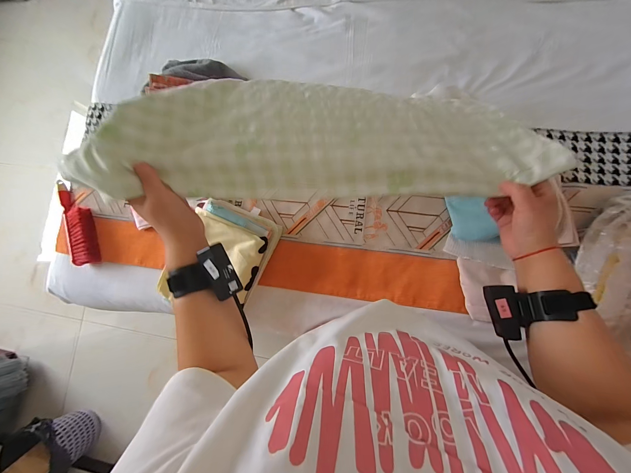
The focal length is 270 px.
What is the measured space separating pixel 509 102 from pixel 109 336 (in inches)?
76.06

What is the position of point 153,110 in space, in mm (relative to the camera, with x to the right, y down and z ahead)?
(-235, -184, 390)

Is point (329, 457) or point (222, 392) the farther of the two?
point (222, 392)

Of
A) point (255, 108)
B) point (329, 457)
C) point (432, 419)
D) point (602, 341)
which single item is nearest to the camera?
point (329, 457)

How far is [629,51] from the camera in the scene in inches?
24.71

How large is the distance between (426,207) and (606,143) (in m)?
0.433

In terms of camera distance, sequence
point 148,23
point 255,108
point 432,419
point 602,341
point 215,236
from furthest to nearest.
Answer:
1. point 148,23
2. point 215,236
3. point 255,108
4. point 602,341
5. point 432,419

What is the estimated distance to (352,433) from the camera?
0.170 m

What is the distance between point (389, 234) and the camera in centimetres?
70.9

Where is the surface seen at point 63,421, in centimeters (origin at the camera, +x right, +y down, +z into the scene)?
(-104.3, 76.8, 111.2)

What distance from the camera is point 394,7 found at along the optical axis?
756 millimetres

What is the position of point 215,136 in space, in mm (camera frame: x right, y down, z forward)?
(-143, -143, 381)

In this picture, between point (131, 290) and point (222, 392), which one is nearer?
point (222, 392)

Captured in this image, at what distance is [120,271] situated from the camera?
777mm

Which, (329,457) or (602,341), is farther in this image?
(602,341)

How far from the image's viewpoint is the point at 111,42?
2.940 ft

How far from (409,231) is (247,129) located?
1.607ft

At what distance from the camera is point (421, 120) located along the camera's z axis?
42.5cm

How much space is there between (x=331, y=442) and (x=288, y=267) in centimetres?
56.9

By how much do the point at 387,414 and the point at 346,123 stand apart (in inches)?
14.61

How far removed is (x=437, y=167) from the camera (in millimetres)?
379

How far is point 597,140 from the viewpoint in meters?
0.644

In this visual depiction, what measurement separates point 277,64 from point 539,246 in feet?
2.699
